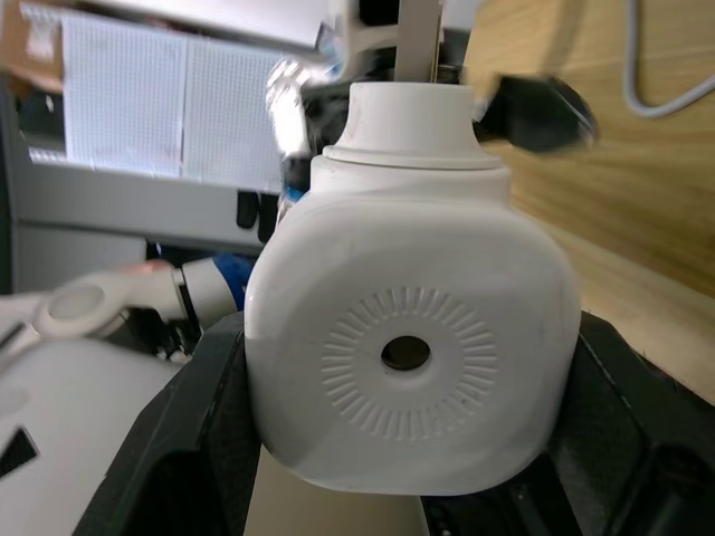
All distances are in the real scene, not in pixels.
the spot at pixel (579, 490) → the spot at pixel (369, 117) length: 7.3 centimeters.
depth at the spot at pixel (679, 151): 26.6 centimeters.
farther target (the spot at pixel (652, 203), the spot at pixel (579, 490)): The spot at pixel (652, 203).
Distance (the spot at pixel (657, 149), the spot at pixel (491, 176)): 28.0 centimeters.
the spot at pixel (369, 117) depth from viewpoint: 7.4 centimeters.
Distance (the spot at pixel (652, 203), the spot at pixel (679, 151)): 3.4 centimeters.
